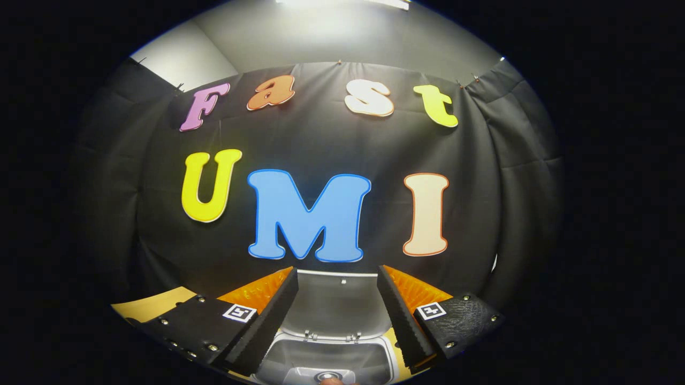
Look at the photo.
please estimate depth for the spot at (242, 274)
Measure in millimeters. Measured from the camera, the spot at (242, 274) is 434 millimeters away.
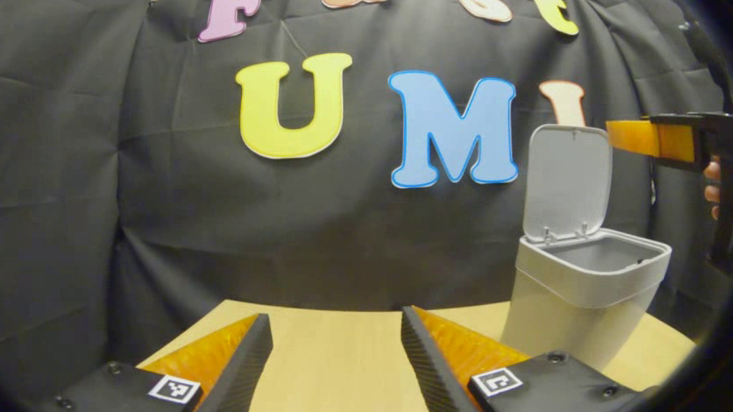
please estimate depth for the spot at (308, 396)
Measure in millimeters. Measured from the camera, the spot at (308, 396) is 382 millimeters away.
